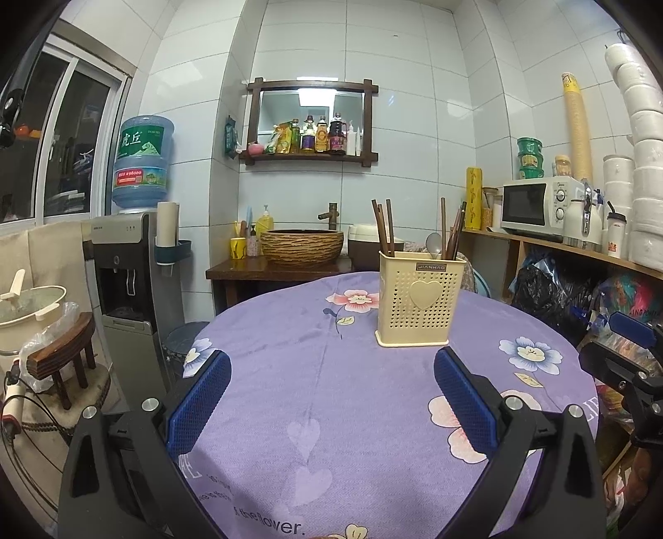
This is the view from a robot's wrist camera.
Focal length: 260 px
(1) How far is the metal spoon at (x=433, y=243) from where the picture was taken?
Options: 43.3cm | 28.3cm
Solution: 43.3cm
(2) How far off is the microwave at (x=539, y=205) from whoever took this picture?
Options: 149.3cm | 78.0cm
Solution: 78.0cm
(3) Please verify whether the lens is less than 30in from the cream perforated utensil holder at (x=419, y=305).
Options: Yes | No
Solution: Yes
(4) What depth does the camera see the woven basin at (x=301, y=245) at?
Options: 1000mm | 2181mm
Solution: 1000mm
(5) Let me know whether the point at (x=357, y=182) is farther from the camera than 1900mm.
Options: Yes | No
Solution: No
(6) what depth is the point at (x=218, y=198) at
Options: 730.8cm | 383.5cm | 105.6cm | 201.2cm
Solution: 105.6cm
